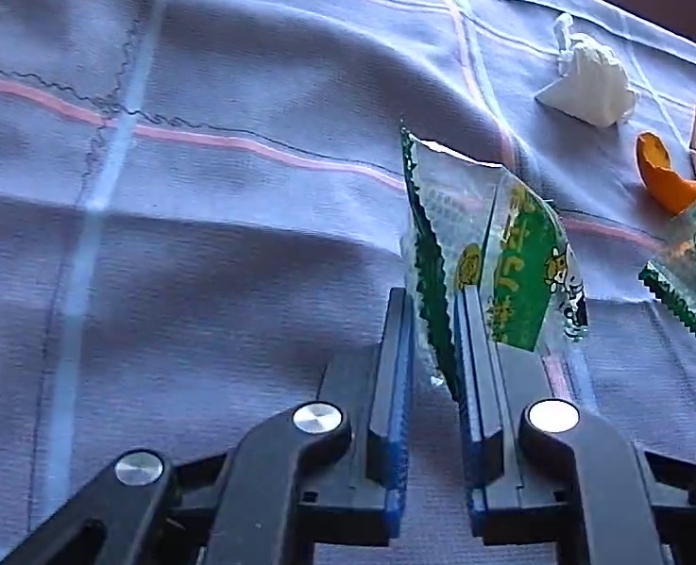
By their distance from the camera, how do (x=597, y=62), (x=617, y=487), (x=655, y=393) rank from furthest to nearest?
(x=597, y=62) > (x=655, y=393) > (x=617, y=487)

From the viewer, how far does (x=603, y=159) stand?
29.1 cm

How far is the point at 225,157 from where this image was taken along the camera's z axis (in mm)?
200

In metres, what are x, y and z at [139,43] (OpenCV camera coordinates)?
(-0.087, -0.091, 0.211)

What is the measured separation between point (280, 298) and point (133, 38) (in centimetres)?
12.6

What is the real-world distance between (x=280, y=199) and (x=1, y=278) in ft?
0.32

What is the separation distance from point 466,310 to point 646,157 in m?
0.22

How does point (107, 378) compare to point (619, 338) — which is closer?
point (107, 378)

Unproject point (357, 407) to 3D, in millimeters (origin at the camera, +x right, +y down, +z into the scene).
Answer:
(1, 20, 92)

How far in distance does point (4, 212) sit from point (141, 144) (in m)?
0.06

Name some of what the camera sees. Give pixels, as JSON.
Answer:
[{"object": "clear green-edged snack wrapper", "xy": [500, 266]}]

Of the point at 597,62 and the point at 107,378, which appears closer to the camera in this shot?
the point at 107,378

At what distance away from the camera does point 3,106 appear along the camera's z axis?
0.17 metres

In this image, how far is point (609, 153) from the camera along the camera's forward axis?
0.970ft

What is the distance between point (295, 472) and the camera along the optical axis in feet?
0.25

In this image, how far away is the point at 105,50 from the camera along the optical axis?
0.20 m

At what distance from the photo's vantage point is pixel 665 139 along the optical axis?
1.092ft

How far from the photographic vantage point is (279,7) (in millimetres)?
243
